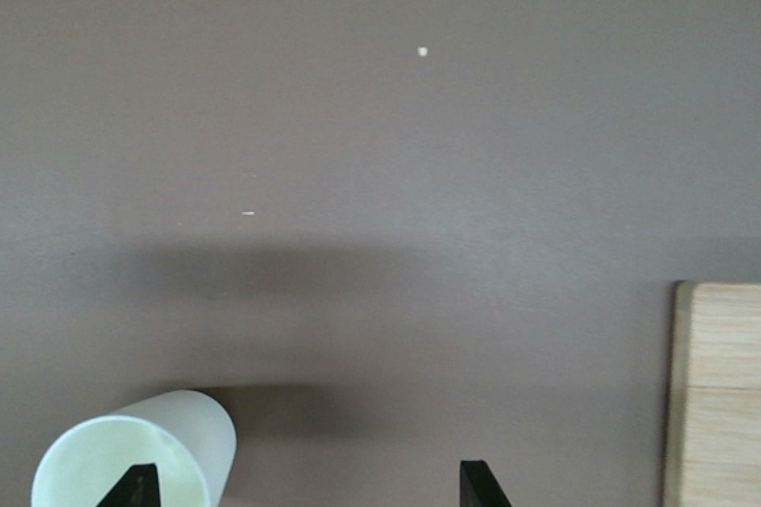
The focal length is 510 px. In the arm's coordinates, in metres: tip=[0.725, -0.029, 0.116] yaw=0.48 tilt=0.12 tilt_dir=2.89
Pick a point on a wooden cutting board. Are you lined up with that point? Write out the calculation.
Wooden cutting board: at (715, 427)
Where the gripper would land: (340, 384)
Offset right in the image ≈ 0.189 m
Offset up in the image ≈ -0.016 m
Image right, in the arm's axes = (cos(yaw), sin(yaw)) = (cos(0.48), sin(0.48)) = (0.887, 0.462)
Image up, in the arm's axes = (-sin(yaw), cos(yaw)) = (-0.462, 0.887)
Move = offset right * image right + offset up * image up = 0.189 * (0.887, 0.462) + (-0.016) * (-0.462, 0.887) = (0.175, 0.073) m
Target = tip + move = (0.725, -0.029) + (0.175, 0.073) = (0.900, 0.044) m
Length of the move = sqrt(0.175^2 + 0.073^2) = 0.190 m
Lined up (within 0.02 m)? 0.190 >= 0.02, so no
